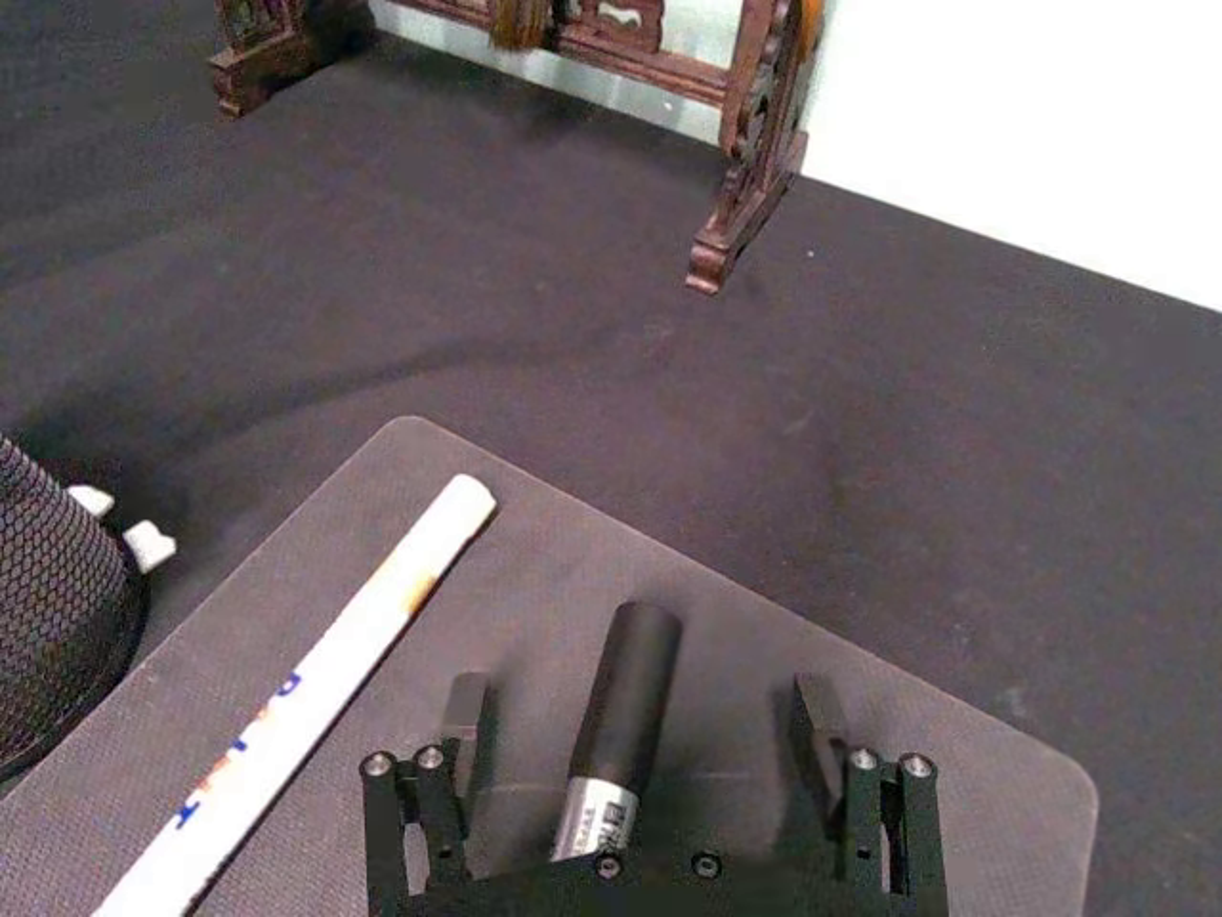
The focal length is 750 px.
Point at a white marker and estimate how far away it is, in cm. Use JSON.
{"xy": [176, 868], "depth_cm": 16.2}
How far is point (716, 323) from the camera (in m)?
0.285
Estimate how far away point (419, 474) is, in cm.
23.8
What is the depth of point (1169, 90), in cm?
25.8
